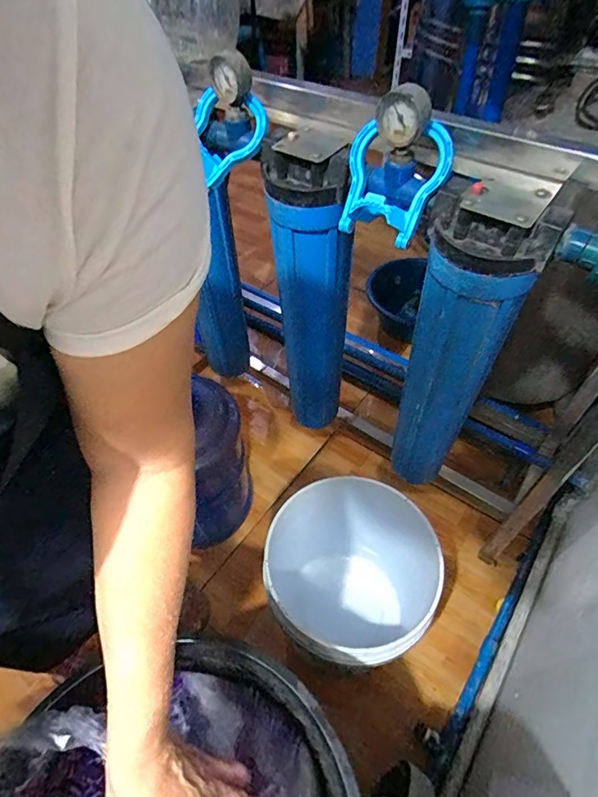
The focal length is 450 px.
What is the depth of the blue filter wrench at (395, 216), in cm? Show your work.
Edges: (440, 123), (340, 231)
Actual size across the line of sight ≈ 16.8 cm
Size in pixels = √((440 - 340)² + (231 - 123)²) = 147 px
Depth = focal length × actual size / size in pixels = 450 × 16.8 / 147 = 51.4 cm
